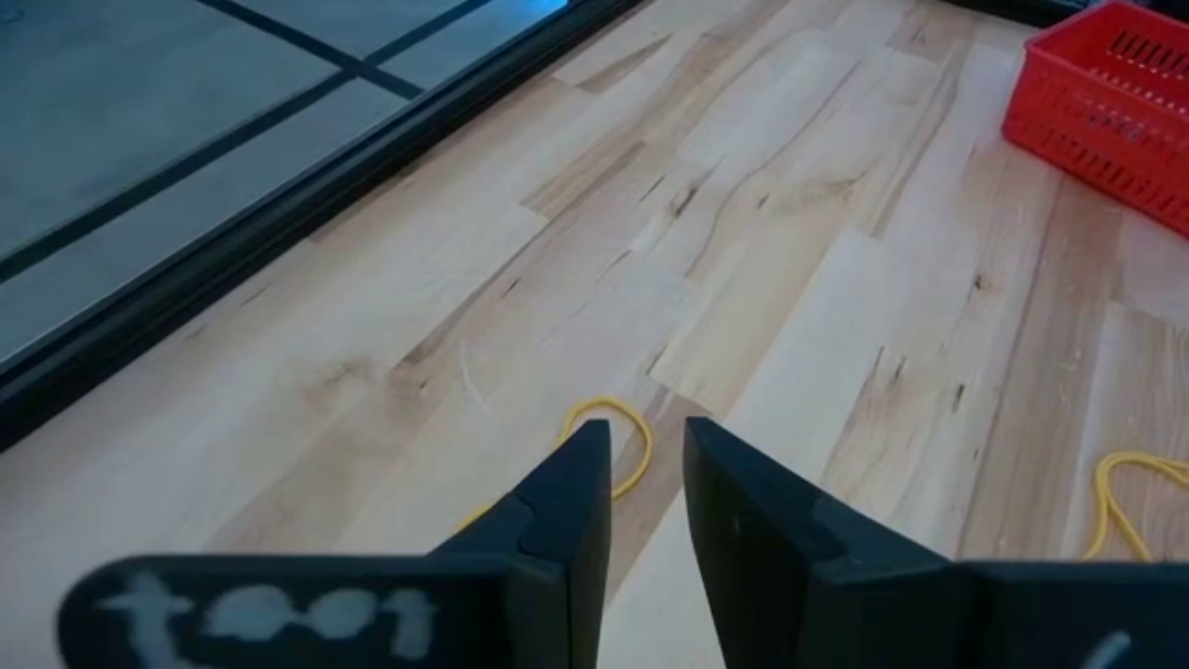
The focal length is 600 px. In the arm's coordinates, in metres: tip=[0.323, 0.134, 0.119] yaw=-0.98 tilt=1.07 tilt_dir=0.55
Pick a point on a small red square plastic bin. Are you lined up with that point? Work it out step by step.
Small red square plastic bin: at (1100, 99)
Spot straight below the gripper: (609, 639)
Gap right in the image ≈ 0.274 m
Gap up in the image ≈ 0.261 m
Image right, in the arm's axes = (cos(yaw), sin(yaw)) = (cos(-0.98), sin(-0.98)) = (0.557, -0.830)
Image up, in the arm's axes = (-sin(yaw), cos(yaw)) = (0.830, 0.557)
Move = gap right × image right + gap up × image up = 0.274 × (0.557, -0.830) + 0.261 × (0.830, 0.557) = (0.369, -0.082) m
Goal = tip + move = (0.323, 0.134) + (0.369, -0.082) = (0.692, 0.052) m
Distance to move = √(0.369² + (-0.082)²) = 0.378 m
Lined up (within 0.02 m)? 0.378 ≥ 0.02, so no
